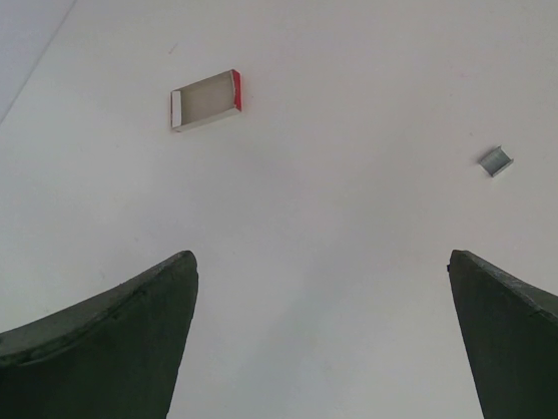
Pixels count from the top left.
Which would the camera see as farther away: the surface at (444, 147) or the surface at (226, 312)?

The surface at (226, 312)

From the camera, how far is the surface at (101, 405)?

3.6 inches

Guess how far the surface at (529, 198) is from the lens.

10.1 inches

